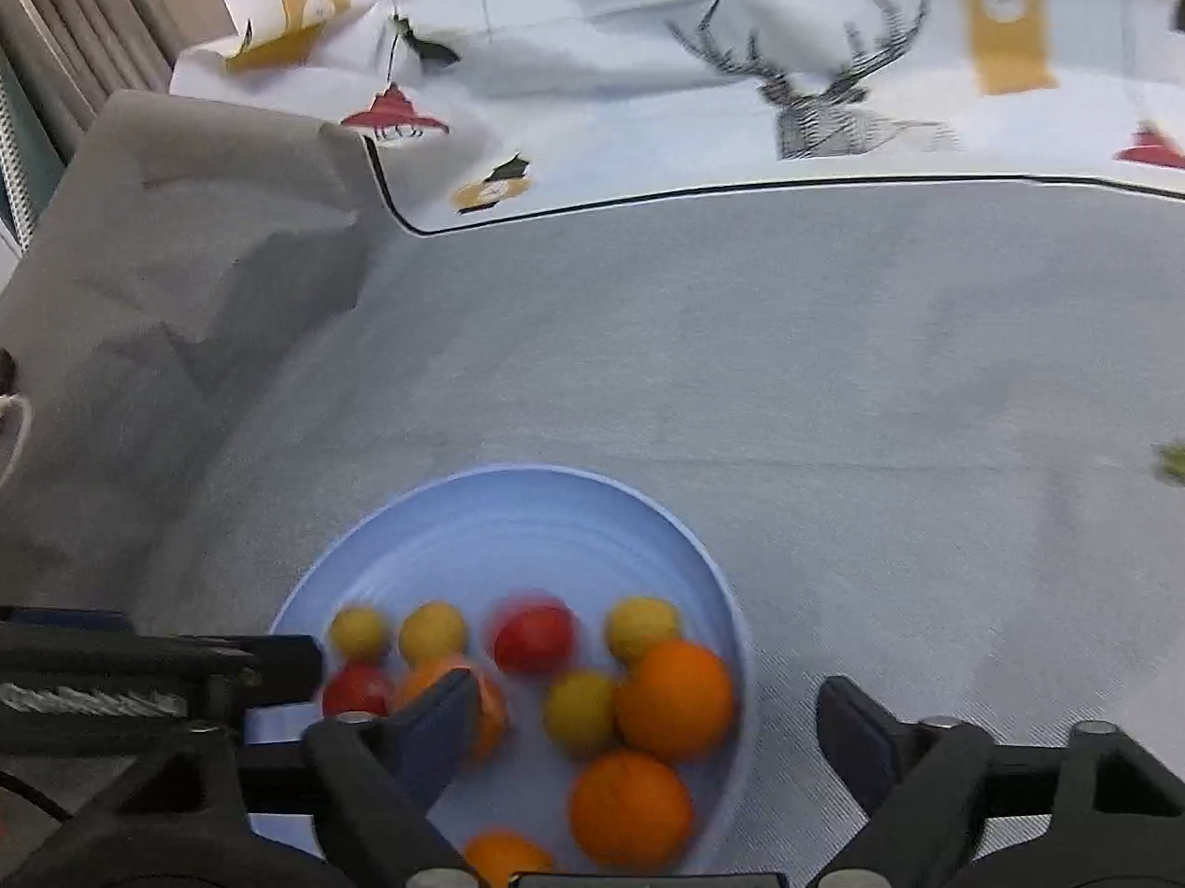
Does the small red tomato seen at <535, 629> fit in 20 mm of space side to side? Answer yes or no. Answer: No
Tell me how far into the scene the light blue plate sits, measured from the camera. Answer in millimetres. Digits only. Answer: 284
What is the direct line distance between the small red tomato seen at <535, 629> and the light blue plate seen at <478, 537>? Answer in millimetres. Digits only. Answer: 60
